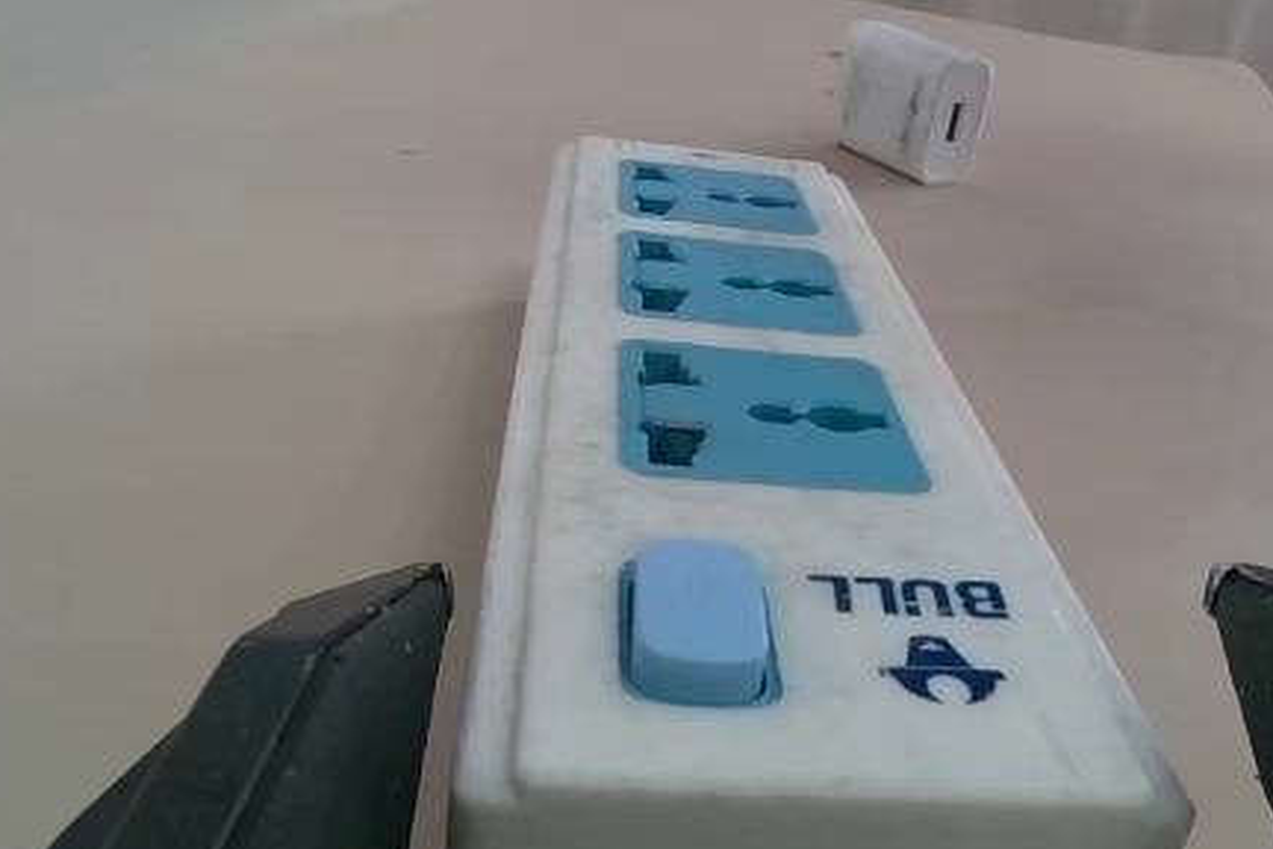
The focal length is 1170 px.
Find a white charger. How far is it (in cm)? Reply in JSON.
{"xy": [914, 89], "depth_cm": 31.8}
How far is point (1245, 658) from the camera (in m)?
0.10
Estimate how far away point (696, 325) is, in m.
0.15
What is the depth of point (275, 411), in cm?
18.8
